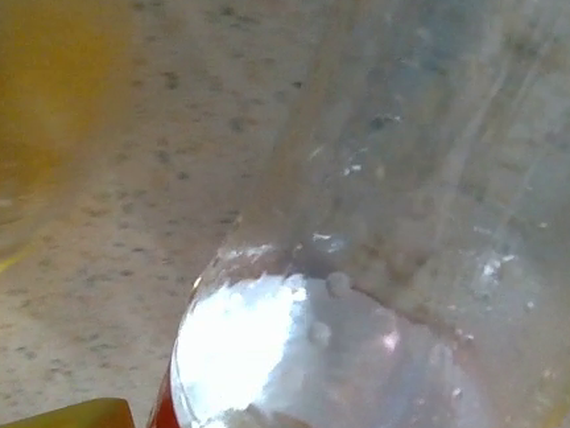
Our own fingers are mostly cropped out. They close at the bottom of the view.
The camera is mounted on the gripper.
Question: Quick one: gripper-relative move to the red-label bottle at column 418, row 307, all three components?
Answer: right by 13 mm / up by 5 mm / forward by 29 mm

